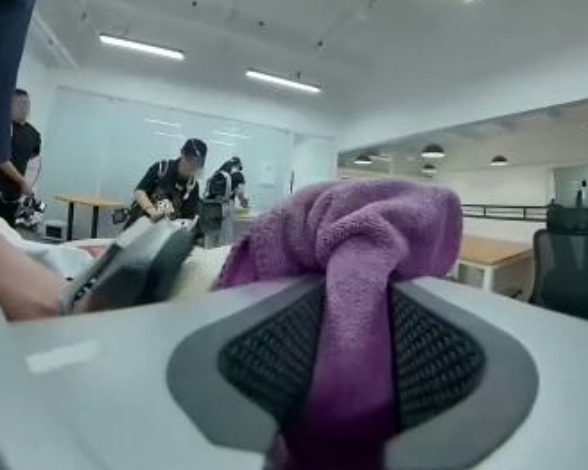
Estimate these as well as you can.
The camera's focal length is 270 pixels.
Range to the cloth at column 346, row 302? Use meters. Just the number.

0.09

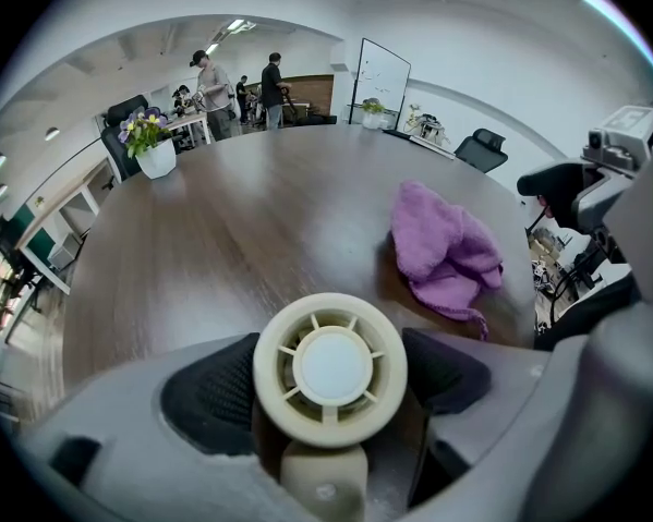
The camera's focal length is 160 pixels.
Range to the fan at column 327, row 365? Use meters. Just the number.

0.07

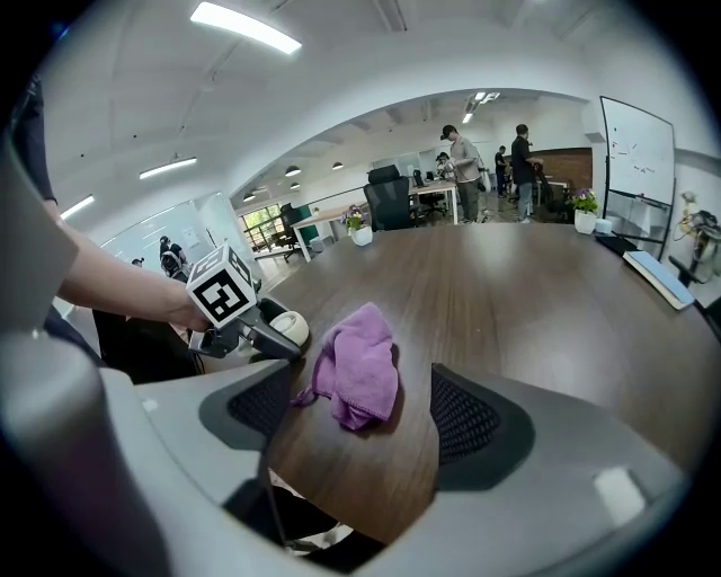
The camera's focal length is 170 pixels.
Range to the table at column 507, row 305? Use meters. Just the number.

0.22

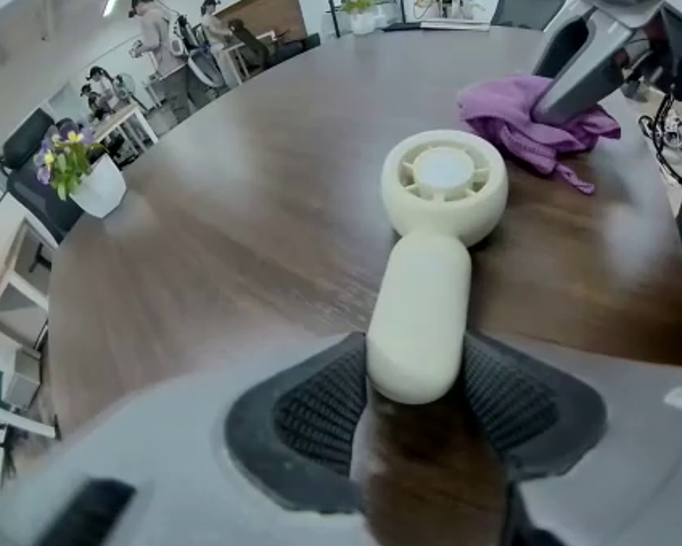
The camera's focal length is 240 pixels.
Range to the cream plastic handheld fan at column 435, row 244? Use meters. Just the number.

0.10

